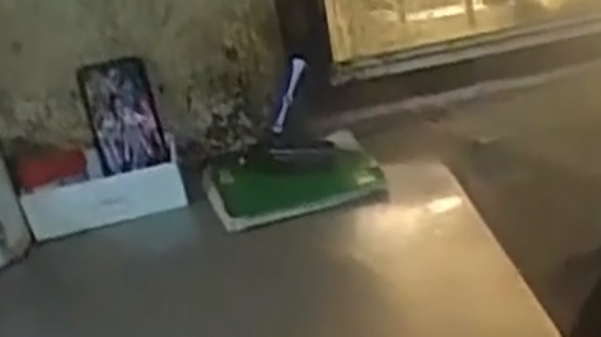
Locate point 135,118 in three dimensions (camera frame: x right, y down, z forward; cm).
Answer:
(-19.0, -5.8, 111.6)

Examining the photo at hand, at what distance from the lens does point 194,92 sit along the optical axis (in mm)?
1180

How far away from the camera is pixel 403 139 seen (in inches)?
48.28

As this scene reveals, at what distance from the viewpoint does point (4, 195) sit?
41.59 inches

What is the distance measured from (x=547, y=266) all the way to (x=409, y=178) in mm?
457

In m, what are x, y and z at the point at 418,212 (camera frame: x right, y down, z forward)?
(0.137, 0.050, 1.051)

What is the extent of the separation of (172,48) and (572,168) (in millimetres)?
604

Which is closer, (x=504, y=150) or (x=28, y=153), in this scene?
(x=28, y=153)

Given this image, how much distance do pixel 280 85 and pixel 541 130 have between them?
1.243ft

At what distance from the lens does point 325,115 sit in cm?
118.2

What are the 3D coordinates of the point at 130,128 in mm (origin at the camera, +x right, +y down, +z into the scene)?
(-197, -45, 1120)

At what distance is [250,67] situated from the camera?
3.724 ft

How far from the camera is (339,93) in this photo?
46.99 inches

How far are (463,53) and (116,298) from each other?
53.2 centimetres

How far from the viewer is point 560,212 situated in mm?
1384

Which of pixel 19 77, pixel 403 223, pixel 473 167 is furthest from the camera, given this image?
pixel 473 167

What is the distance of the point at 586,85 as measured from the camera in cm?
117.6

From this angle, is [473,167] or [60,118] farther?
[473,167]

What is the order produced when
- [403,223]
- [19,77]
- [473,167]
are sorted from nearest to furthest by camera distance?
1. [403,223]
2. [19,77]
3. [473,167]

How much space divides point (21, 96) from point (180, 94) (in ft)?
0.606

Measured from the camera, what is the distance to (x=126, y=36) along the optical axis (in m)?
1.147

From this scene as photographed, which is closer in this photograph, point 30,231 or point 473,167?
point 30,231

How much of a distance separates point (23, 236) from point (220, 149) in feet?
0.869
